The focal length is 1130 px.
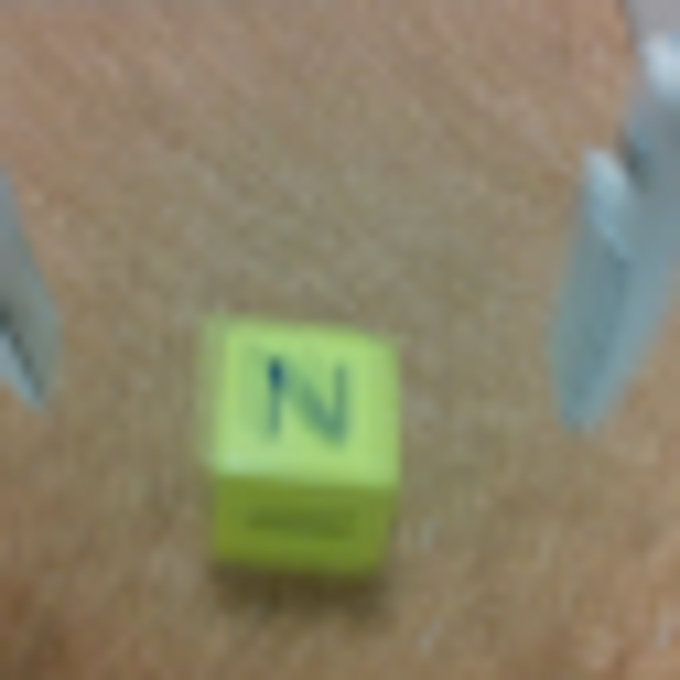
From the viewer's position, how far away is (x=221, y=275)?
267mm

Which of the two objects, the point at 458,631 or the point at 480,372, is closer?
the point at 458,631

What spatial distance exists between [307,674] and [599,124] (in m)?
0.18

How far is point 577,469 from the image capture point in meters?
0.24

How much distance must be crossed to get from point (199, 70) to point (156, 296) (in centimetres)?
8.2

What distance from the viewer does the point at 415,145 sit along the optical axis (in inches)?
11.92

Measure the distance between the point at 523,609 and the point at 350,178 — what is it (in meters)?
0.12

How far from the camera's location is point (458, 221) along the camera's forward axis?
287 mm

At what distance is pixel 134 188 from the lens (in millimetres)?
281

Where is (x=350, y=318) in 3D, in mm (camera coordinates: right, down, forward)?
(3, -5, 264)

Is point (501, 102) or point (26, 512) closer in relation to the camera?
point (26, 512)

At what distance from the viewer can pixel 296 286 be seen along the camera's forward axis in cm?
26.8

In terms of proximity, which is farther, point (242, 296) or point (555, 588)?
point (242, 296)

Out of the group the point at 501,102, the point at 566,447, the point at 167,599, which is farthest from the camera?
the point at 501,102

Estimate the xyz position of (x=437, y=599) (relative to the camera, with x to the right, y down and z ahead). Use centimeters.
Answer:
(1.9, 5.1, 22.1)

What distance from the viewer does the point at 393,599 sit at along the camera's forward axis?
0.22m

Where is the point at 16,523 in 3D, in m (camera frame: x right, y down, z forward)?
(-0.063, 0.036, 0.222)

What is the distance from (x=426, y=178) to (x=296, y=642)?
0.435ft

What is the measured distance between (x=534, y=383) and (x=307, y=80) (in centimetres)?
11.3

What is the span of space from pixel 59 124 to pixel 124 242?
44 millimetres

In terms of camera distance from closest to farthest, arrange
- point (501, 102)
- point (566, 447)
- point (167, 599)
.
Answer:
point (167, 599)
point (566, 447)
point (501, 102)

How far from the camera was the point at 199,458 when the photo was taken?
0.23m

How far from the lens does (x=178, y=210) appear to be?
0.28 metres
